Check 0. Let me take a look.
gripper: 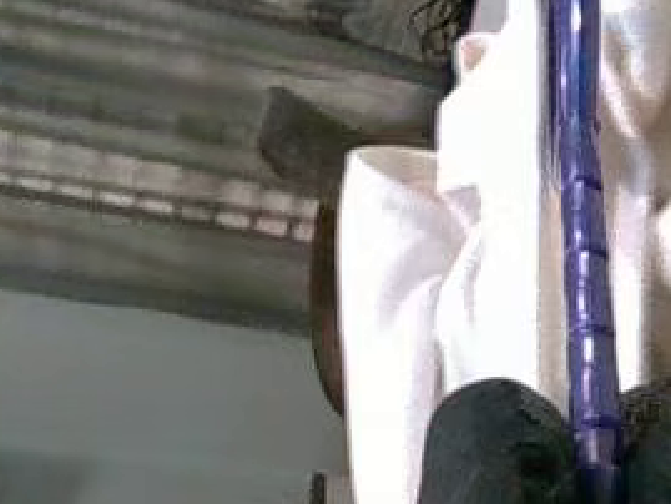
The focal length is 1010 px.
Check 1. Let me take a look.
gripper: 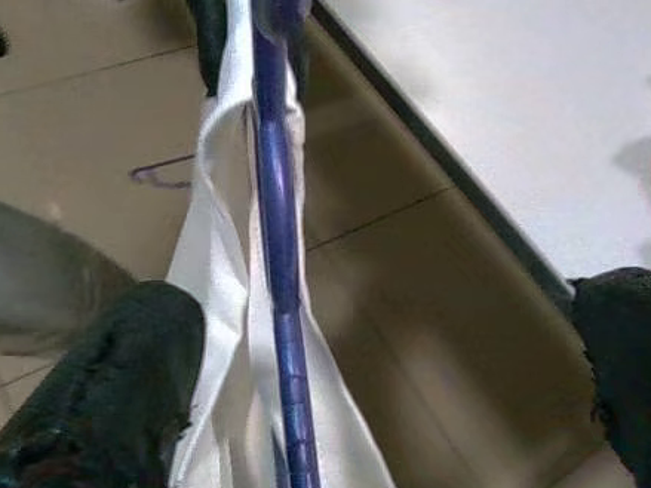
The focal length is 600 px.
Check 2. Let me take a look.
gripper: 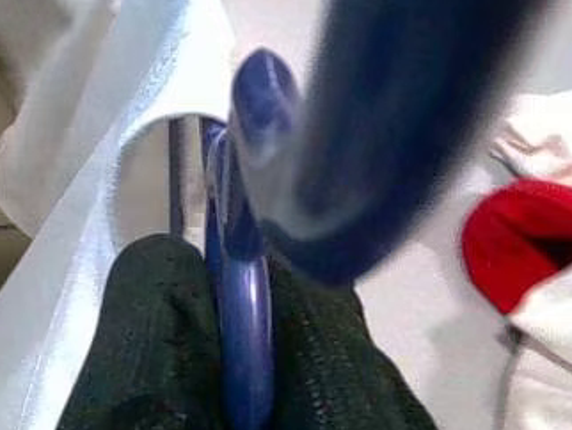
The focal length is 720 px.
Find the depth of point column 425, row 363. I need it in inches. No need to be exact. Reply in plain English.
13 inches.
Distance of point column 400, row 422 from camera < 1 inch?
No.
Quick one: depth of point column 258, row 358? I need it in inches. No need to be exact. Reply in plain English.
Looks like 3 inches.
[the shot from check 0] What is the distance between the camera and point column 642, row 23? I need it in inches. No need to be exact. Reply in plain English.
Roughly 5 inches.
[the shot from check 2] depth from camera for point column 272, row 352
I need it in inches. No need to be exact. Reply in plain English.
It's about 3 inches away.
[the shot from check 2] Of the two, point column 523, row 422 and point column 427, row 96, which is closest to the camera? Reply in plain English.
Point column 427, row 96 is nearer.
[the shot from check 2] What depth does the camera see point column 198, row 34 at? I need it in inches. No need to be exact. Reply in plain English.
Approximately 5 inches.
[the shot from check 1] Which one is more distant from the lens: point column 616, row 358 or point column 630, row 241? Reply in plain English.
That's point column 630, row 241.
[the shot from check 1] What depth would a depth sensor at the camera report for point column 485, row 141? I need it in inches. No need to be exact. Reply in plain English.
12 inches.
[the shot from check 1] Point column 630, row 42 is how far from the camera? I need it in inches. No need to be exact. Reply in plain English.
Depth: 15 inches.
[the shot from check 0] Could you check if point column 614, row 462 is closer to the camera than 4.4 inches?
Yes.
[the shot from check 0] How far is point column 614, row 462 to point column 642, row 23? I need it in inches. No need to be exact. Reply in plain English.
Approximately 3 inches.
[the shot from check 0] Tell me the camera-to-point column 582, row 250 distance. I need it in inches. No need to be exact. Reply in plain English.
Point column 582, row 250 sits about 4 inches away.
